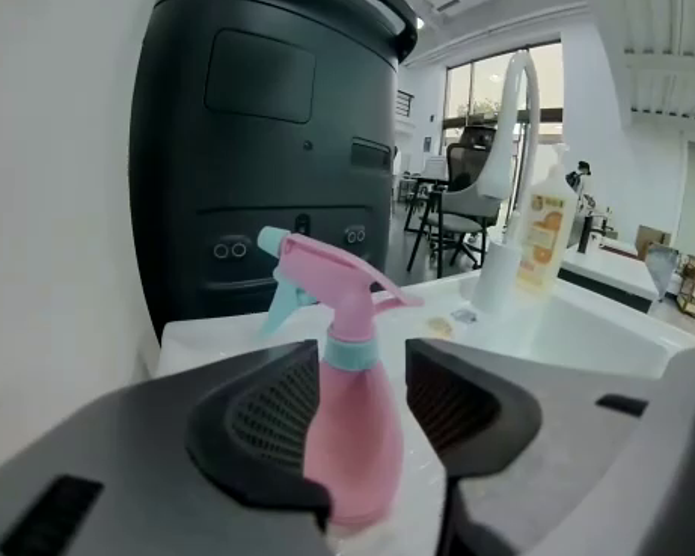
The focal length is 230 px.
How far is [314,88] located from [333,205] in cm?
19.7

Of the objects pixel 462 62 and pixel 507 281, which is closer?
pixel 507 281

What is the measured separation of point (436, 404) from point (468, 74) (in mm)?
7553

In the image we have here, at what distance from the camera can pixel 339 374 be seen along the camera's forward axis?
0.12 m

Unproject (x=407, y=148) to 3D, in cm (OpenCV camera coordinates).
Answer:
(173.2, -372.0, 571.0)

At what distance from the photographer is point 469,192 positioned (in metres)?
1.20

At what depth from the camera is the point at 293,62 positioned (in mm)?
236

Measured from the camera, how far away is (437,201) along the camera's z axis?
52.80 inches

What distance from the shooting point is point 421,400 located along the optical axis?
3.54 inches

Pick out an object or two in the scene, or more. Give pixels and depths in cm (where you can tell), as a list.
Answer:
- black cabinet (266, 137): 27.1 cm
- pink spray bottle (353, 431)

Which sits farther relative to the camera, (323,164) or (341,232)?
(341,232)

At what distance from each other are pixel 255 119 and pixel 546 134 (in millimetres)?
6152

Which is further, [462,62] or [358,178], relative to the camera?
[462,62]

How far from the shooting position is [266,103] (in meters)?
0.25

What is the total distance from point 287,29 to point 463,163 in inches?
72.48

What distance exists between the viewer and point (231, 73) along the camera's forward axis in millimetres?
206

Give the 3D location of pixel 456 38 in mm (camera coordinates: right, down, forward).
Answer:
(2585, -5690, 3233)

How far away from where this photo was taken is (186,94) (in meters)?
0.19
